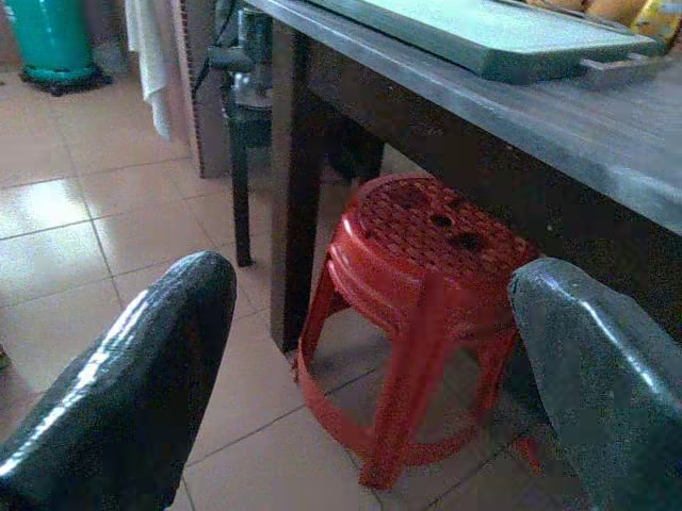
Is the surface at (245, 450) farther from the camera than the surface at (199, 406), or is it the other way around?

surface at (245, 450)

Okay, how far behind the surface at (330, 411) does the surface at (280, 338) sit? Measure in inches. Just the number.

7.1

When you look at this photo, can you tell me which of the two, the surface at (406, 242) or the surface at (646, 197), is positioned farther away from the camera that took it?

surface at (406, 242)

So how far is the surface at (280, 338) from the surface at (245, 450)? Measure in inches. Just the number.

9.3

